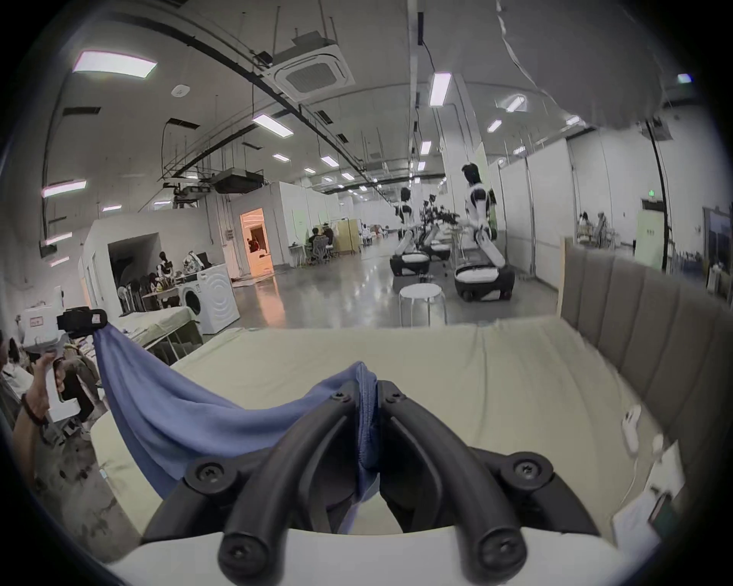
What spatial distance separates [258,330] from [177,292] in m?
2.285

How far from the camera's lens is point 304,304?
129.93 inches

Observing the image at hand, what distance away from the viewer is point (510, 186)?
2884 mm

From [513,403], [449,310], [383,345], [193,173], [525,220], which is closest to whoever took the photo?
[513,403]

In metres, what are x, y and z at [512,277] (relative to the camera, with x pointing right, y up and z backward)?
(1.647, 0.178, -2.102)

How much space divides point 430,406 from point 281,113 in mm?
5067

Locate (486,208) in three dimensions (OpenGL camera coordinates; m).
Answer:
(1.277, 0.895, -1.969)

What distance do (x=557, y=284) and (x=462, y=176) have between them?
4.187 m

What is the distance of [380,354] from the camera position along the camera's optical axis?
0.839 m

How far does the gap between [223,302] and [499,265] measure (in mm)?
3542

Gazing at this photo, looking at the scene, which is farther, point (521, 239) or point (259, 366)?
point (521, 239)

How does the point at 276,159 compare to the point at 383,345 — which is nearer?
the point at 383,345

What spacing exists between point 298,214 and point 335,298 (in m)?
5.710

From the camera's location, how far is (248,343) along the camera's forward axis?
3.455 ft

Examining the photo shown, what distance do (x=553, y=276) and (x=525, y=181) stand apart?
146.1cm

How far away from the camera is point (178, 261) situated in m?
5.299

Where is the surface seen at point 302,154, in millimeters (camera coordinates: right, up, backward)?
(-2678, 5817, -7690)

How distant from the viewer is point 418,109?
16.705ft

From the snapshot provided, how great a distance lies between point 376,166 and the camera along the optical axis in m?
7.935

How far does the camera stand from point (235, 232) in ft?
23.770

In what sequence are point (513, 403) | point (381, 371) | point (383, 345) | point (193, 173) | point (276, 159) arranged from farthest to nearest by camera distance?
point (276, 159) → point (193, 173) → point (383, 345) → point (381, 371) → point (513, 403)

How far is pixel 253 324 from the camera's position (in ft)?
8.767

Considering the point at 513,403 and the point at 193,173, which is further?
the point at 193,173
